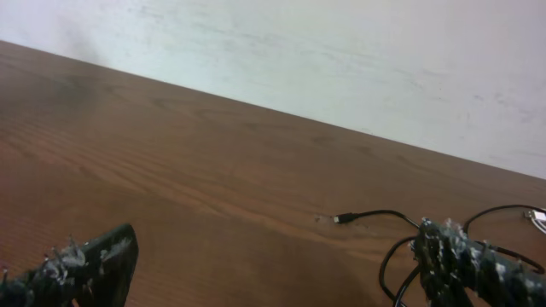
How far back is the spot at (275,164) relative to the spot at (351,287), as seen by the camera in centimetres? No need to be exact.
16 cm
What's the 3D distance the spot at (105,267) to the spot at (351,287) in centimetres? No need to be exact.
26 cm
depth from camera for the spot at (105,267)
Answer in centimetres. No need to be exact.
8 cm
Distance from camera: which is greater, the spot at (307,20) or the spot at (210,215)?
the spot at (307,20)
